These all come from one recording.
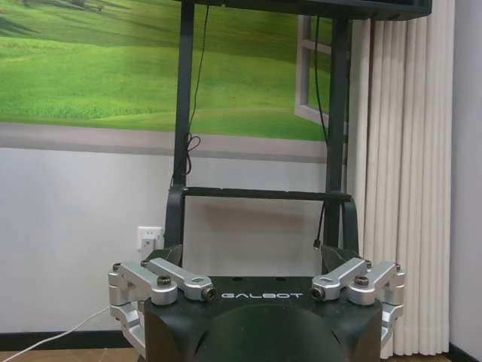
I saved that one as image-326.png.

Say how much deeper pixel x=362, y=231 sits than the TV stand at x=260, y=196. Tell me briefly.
207 mm farther.
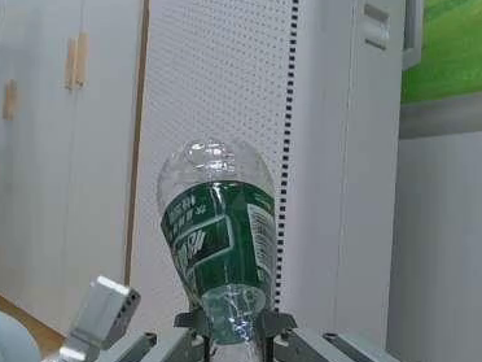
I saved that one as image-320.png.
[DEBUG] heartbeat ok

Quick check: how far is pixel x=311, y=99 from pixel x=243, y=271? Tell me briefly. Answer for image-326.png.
Roughly 703 mm.
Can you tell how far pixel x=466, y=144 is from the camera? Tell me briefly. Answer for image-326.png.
Maybe 1032 mm.
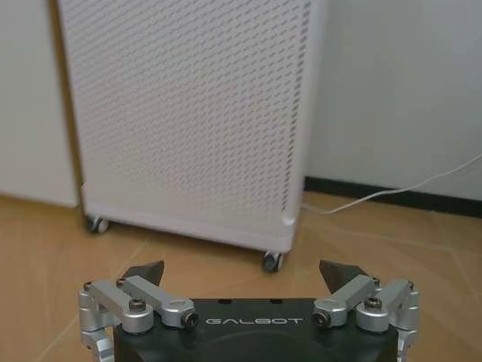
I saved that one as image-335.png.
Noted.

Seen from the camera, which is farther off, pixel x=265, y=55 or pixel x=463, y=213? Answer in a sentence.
My answer is pixel x=463, y=213.
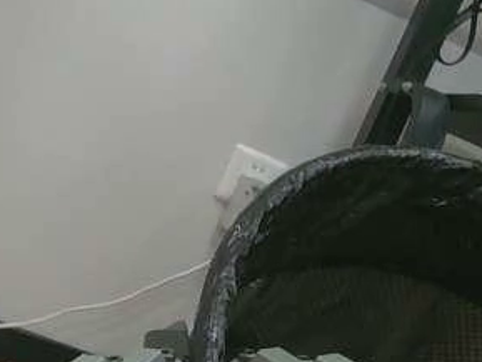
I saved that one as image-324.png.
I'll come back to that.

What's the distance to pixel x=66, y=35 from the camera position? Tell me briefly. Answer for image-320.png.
Close to 1704 mm.
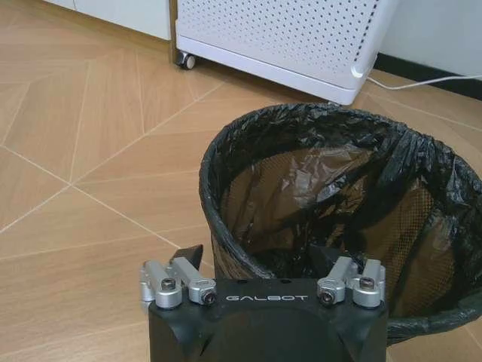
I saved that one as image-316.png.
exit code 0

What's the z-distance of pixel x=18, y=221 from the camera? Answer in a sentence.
It's roughly 483 mm from the lens.
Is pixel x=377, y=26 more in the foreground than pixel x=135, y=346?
nope
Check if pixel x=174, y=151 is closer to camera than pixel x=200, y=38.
yep
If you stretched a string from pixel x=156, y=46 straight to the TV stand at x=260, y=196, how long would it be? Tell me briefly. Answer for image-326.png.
Close to 680 mm.
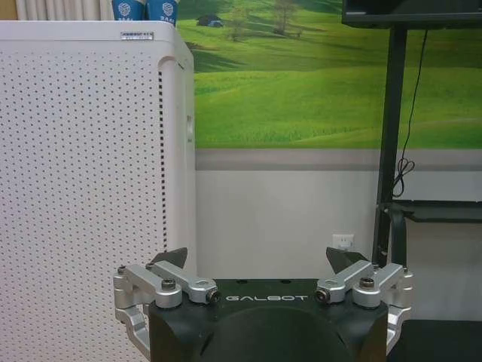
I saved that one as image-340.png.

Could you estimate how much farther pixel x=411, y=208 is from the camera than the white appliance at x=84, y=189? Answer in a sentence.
That's about 335 mm.
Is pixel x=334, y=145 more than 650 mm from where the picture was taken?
yep
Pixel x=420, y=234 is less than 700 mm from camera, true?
nope
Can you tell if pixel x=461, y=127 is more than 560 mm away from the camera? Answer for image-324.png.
yep
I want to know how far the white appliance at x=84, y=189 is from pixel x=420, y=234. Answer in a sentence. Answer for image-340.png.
I get 1220 mm.
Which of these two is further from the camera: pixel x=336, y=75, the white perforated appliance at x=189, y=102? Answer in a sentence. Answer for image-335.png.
Pixel x=336, y=75 lies farther out.
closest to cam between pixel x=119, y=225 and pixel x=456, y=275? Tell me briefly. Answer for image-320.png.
Should be pixel x=456, y=275.
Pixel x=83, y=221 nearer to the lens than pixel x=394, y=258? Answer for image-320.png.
nope
